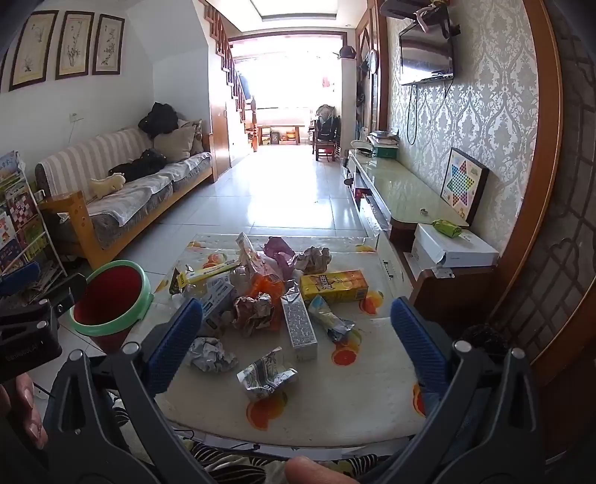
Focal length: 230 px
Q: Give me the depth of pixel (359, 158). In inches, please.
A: 70.5 inches
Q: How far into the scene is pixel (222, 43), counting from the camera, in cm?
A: 214.0 centimeters
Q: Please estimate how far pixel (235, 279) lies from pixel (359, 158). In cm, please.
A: 166.5 centimeters
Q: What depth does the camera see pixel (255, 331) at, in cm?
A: 37.9 centimeters
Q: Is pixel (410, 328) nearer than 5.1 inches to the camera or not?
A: Yes
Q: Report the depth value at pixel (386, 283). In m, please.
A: 0.481 meters
